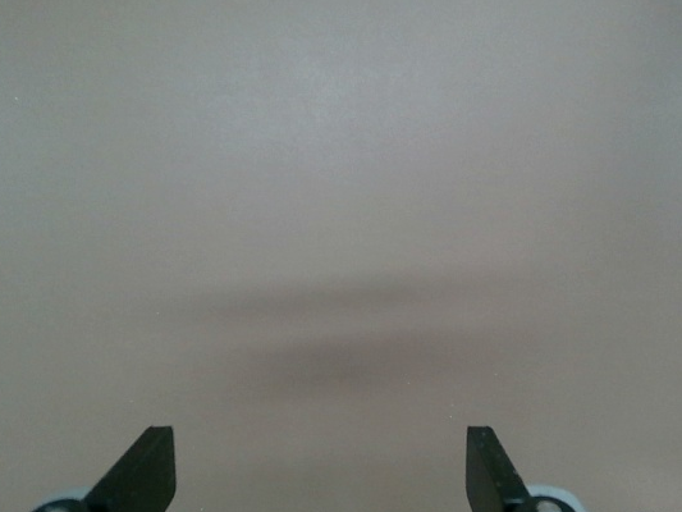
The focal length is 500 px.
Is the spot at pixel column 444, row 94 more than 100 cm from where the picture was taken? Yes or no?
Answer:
no
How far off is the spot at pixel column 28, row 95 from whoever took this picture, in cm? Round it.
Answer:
It's about 55 cm away.
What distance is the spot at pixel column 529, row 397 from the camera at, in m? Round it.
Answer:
The spot at pixel column 529, row 397 sits about 0.61 m away.
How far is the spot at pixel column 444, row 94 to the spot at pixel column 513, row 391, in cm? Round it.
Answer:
Estimated: 37 cm.
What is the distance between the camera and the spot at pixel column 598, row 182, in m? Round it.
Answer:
Roughly 0.57 m.
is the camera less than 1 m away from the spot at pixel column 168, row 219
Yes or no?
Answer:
yes
